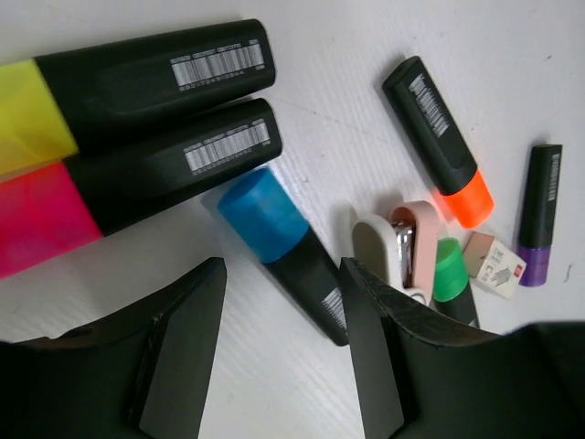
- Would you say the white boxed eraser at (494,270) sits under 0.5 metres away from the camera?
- Yes.
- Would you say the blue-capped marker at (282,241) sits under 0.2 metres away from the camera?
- Yes.
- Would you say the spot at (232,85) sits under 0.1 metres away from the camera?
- No.
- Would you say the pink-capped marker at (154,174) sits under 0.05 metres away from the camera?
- No.
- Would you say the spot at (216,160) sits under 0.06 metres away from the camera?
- No.
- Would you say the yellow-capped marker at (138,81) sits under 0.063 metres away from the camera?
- No.
